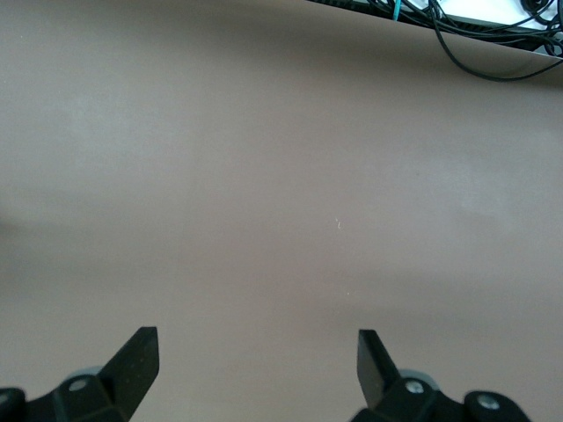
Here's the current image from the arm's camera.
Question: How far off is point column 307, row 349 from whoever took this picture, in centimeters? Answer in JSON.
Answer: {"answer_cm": 59.4}

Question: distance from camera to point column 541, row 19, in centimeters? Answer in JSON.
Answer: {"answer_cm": 58.0}

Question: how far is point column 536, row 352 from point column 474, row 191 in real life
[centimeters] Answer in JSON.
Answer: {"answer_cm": 32.2}

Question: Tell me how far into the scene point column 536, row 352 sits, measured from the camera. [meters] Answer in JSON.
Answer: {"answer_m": 0.620}

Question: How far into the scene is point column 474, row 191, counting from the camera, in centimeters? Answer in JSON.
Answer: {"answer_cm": 59.4}

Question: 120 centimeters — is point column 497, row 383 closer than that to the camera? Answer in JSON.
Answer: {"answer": true}

